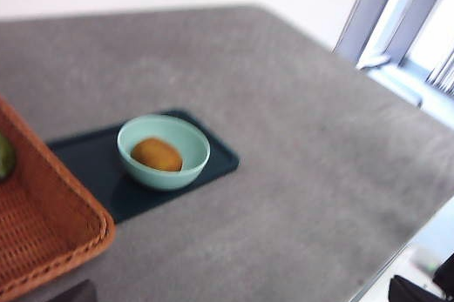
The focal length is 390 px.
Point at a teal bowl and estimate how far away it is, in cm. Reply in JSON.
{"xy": [187, 163], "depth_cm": 57.2}
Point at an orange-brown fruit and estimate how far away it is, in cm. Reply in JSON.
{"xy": [157, 154], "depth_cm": 52.5}
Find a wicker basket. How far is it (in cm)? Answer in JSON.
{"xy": [20, 237], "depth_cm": 42.4}
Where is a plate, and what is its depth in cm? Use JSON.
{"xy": [91, 163], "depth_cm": 53.8}
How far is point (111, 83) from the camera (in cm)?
68.5
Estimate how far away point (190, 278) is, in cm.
45.7
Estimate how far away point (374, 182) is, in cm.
70.2
